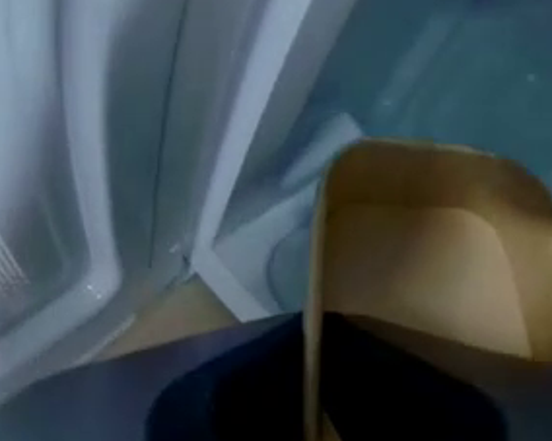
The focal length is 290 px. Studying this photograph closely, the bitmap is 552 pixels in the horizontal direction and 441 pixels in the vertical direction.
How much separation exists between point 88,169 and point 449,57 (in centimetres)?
27.8

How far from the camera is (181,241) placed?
131mm

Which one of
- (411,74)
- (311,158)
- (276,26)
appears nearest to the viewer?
(276,26)

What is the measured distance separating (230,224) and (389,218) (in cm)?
7.8

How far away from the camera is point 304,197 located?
18.7cm

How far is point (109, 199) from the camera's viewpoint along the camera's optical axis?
75mm

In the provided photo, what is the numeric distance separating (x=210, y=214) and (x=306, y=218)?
0.071 metres

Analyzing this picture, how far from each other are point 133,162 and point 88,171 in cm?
1.1

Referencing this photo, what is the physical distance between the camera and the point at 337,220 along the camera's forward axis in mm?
141

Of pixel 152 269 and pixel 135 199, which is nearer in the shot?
pixel 135 199

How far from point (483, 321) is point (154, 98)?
16.4cm

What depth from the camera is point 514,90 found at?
0.612ft

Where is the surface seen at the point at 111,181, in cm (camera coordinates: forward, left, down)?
(7.1, 4.2, -0.9)

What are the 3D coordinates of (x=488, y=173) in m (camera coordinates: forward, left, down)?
(0.121, -0.105, -0.020)

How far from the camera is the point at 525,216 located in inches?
4.61

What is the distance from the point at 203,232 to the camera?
132 mm

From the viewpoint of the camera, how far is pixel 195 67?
0.063 m

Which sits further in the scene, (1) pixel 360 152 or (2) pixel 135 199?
(1) pixel 360 152

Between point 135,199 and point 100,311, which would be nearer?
point 135,199

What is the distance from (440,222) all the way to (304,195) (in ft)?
0.278

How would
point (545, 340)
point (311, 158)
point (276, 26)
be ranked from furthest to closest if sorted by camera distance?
1. point (311, 158)
2. point (545, 340)
3. point (276, 26)

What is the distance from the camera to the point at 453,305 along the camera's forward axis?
0.416ft

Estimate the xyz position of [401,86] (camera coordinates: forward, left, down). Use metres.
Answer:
(0.233, -0.114, -0.121)
